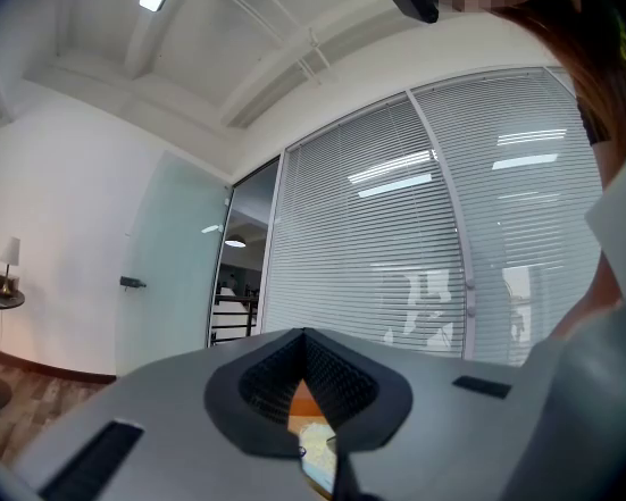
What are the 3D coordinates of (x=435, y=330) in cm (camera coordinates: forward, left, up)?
(55.1, -47.1, -30.4)

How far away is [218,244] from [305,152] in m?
1.320

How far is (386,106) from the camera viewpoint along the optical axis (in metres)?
0.919

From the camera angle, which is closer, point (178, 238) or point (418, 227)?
point (418, 227)

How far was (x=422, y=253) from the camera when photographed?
655 millimetres

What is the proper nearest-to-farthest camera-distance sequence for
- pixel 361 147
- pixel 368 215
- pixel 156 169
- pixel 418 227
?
pixel 418 227 < pixel 368 215 < pixel 361 147 < pixel 156 169

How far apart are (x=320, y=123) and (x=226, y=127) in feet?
5.818

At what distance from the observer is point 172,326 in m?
1.254

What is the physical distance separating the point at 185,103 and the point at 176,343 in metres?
2.892

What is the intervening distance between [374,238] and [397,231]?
0.360ft

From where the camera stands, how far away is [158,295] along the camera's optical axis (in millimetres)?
1193

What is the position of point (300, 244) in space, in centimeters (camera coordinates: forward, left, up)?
(104.5, 7.6, 3.5)

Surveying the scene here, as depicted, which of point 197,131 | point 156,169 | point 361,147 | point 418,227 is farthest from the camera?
point 197,131

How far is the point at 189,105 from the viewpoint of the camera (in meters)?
1.524

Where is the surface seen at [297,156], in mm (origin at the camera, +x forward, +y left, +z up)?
(1321, 127, 793)

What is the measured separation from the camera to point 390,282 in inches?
27.67

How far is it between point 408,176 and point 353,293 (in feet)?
2.084

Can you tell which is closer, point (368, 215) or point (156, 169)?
point (368, 215)

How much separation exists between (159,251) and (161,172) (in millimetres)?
797

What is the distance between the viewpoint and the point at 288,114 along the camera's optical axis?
161.7 centimetres

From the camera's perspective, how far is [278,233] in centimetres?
117.7

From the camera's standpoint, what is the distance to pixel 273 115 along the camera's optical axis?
1.846m

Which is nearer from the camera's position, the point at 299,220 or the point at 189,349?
the point at 299,220
